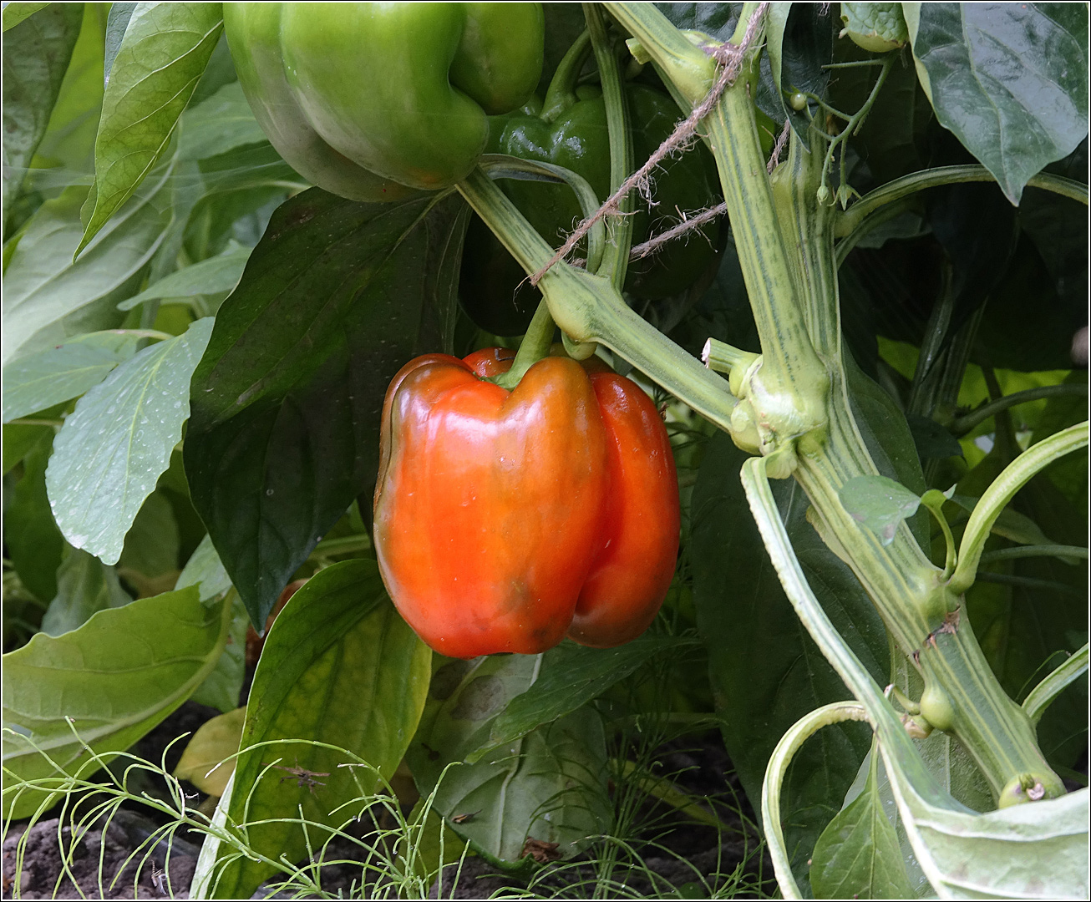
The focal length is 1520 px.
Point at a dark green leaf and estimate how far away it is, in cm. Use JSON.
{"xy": [776, 644], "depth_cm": 42.7}
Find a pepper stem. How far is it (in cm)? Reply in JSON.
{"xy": [530, 347], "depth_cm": 40.8}
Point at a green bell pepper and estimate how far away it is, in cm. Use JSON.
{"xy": [560, 206], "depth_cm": 43.8}
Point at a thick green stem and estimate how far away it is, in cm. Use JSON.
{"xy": [600, 309], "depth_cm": 37.5}
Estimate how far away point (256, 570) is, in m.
0.463
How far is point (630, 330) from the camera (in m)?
0.369
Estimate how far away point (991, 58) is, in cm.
34.0
